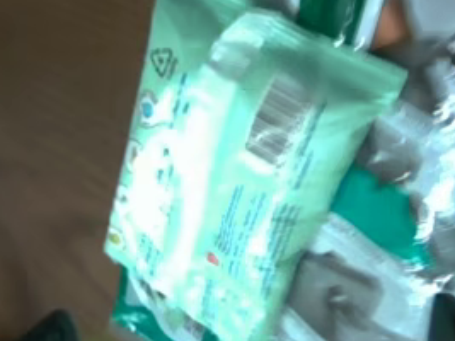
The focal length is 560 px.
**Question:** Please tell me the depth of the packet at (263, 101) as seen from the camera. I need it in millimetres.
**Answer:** 161 mm

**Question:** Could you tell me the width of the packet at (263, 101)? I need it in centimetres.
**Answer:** 7.1 cm

